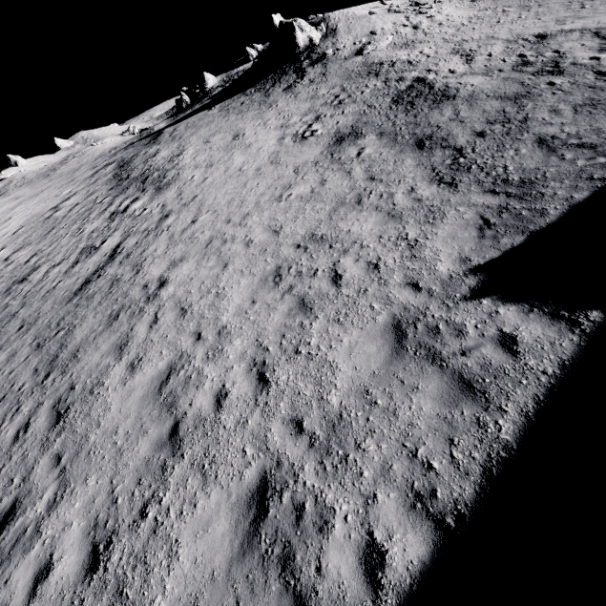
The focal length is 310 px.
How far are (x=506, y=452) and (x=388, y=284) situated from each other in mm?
4173

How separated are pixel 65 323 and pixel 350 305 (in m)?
10.4

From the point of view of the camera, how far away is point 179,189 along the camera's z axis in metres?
16.7

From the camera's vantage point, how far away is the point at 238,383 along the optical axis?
22.8 ft

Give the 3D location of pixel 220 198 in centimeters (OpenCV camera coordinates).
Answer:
(-383, -485, 1423)

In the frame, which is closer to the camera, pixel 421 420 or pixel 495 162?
pixel 421 420

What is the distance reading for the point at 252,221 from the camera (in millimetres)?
11860

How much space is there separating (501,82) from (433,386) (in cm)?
1527

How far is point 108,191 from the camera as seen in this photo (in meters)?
20.7

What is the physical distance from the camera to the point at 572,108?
403 inches

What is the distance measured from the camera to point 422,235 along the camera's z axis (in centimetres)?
841

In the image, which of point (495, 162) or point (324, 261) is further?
point (495, 162)

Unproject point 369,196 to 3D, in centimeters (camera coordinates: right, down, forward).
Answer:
(232, -371, 1061)

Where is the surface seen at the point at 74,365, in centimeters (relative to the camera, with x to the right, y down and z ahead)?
(-690, 190, 922)

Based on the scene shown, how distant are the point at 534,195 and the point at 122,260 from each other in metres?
14.8

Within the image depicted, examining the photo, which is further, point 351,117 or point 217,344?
point 351,117

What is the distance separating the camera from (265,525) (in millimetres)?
4811

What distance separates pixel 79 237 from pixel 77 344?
9427 mm

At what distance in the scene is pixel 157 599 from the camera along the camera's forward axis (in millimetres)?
4561

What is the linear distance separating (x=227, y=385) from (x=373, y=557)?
4.25 m

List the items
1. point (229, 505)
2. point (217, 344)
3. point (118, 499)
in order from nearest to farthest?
point (229, 505), point (118, 499), point (217, 344)

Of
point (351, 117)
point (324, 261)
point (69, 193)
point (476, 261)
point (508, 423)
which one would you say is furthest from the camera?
point (69, 193)

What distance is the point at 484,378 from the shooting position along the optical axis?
5.21 m
